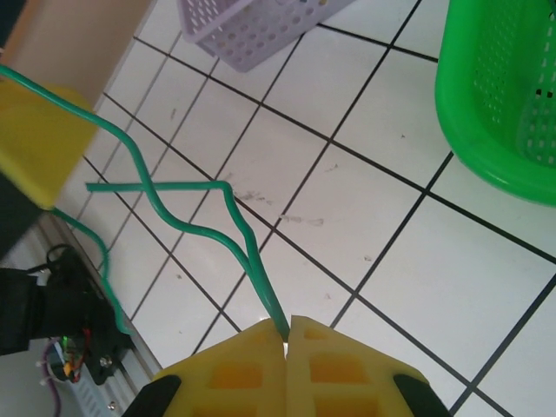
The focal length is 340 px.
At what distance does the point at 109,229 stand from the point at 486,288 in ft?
1.451

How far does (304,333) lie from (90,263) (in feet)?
1.562

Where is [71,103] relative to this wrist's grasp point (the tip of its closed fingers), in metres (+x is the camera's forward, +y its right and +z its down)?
(0.028, -0.075, -0.073)

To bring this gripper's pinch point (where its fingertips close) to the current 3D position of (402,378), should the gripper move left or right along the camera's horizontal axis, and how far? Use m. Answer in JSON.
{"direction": "right", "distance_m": 0.020}

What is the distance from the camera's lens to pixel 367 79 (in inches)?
12.39

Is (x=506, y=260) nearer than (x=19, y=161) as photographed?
No

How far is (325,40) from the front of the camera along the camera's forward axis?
348 millimetres

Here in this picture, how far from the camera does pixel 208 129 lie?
409 millimetres

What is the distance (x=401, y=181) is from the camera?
282 mm

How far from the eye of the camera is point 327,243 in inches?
11.96

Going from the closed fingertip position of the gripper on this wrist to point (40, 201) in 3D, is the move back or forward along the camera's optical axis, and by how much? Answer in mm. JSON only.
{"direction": "forward", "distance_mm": 21}

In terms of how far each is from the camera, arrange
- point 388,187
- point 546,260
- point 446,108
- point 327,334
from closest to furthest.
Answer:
point 327,334, point 446,108, point 546,260, point 388,187

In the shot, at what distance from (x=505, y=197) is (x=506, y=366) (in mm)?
114

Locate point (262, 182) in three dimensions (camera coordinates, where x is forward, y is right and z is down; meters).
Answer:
(0.352, -0.015, -0.031)

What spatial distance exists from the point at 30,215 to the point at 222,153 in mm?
282

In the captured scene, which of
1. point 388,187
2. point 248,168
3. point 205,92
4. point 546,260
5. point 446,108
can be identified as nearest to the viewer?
point 446,108

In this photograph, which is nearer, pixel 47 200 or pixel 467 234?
pixel 47 200

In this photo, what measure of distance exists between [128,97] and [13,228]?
17.80 inches

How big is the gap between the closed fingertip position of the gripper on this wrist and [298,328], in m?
0.013

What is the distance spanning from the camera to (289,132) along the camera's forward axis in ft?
1.142

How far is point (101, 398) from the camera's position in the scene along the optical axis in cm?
40.8

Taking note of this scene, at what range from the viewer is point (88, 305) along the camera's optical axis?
430 millimetres

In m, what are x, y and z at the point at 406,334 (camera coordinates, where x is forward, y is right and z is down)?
(0.257, 0.097, 0.092)

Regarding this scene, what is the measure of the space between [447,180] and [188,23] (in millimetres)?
285

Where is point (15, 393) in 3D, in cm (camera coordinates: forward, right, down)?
(48.9, -37.7, 26.1)

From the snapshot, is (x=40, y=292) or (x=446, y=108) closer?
(x=446, y=108)

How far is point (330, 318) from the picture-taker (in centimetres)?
28.9
